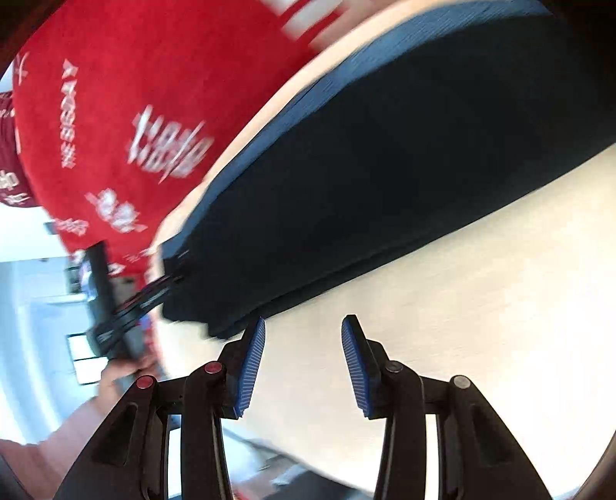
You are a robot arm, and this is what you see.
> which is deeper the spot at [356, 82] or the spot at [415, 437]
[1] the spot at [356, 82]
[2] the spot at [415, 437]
1
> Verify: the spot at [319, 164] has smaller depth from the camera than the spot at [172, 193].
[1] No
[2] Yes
2
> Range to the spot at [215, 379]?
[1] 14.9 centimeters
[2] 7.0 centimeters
2
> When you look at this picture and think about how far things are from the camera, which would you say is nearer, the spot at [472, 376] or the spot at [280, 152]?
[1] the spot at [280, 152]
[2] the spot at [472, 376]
2
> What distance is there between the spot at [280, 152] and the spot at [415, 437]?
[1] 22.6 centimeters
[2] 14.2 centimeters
1
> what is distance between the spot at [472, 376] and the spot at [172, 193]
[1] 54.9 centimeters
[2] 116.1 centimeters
1
